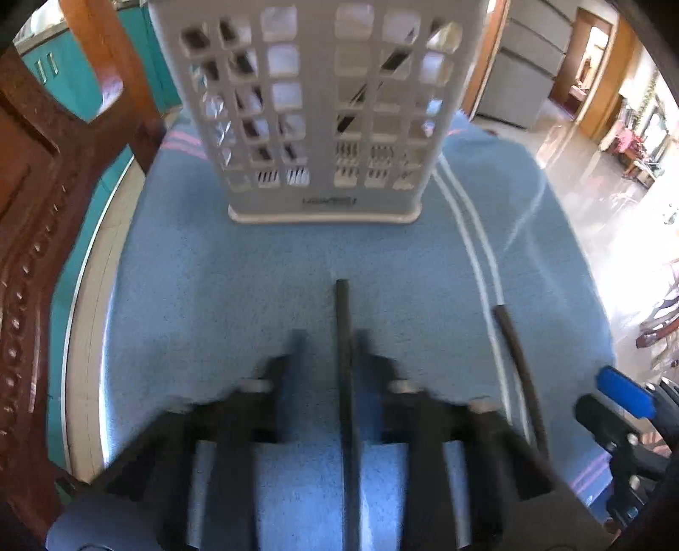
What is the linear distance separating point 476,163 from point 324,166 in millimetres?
148

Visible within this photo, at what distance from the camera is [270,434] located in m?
0.066

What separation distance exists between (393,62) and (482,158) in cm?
15.9

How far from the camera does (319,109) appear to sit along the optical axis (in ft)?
0.322

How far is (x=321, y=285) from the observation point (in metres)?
0.145

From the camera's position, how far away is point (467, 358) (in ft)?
0.404

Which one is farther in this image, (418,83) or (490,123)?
(490,123)

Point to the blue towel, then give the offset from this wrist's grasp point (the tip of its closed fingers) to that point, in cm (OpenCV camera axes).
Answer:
[238, 271], offset (-5.3, -3.6, 1.7)

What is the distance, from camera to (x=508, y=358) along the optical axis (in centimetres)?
12.1

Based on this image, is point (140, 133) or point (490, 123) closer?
point (140, 133)

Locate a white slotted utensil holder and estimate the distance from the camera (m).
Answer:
(322,114), 0.101 m

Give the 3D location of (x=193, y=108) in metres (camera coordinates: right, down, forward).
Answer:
(-0.064, -0.077, 0.092)

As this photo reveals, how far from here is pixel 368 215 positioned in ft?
0.540

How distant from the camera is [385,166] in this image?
12.9cm

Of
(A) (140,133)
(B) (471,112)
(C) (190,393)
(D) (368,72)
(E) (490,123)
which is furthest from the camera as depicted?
(E) (490,123)

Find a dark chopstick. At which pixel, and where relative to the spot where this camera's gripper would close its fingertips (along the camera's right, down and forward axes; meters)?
[343, 339], offset (0.007, -0.001, -0.002)

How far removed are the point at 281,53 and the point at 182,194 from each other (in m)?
0.129

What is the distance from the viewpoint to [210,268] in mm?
147

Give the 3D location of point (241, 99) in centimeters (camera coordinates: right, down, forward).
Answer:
(-3.9, -7.7, 9.1)

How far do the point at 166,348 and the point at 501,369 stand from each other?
18.9cm
